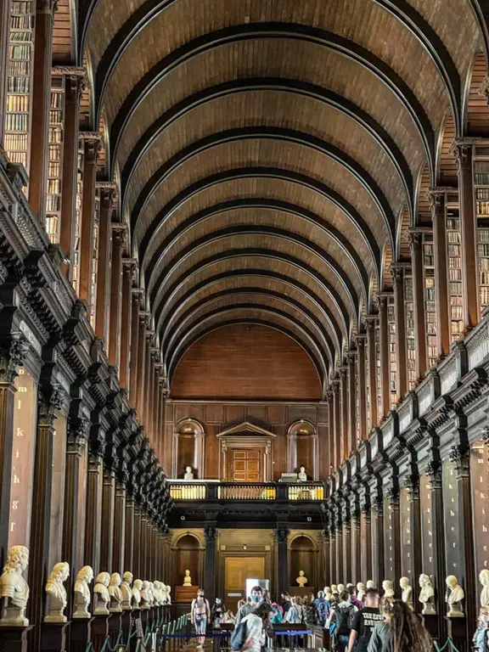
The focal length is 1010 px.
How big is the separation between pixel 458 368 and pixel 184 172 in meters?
14.7

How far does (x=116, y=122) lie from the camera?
24.2 m

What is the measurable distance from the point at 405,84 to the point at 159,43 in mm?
6030

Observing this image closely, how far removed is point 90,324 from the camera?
66.4 feet

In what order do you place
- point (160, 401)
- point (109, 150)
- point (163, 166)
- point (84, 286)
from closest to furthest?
point (84, 286) < point (109, 150) < point (163, 166) < point (160, 401)

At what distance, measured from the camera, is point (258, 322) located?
164 ft

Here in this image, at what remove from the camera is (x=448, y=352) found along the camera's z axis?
2245cm

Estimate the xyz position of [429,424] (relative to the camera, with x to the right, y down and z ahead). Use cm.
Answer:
(422, 225, 2286)

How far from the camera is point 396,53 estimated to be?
78.6ft

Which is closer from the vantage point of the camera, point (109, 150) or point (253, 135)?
point (109, 150)

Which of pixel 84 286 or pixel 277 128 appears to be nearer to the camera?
pixel 84 286

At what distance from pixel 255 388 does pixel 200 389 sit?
2.65 meters

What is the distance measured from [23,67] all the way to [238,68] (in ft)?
41.7

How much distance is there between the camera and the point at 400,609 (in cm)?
664

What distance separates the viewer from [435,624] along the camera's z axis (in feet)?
70.6

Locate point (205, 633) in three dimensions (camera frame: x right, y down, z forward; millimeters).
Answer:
(-1122, 8748, 28594)

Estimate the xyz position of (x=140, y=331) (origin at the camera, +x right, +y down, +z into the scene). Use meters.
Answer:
(-3.57, 0.19, 34.56)

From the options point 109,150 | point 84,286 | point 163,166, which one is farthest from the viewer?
point 163,166

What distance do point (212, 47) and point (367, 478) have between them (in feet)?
49.2

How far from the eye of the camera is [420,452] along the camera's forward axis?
24641mm

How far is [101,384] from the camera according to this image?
2097 cm

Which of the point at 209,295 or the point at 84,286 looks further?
the point at 209,295

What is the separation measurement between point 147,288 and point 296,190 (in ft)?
20.7
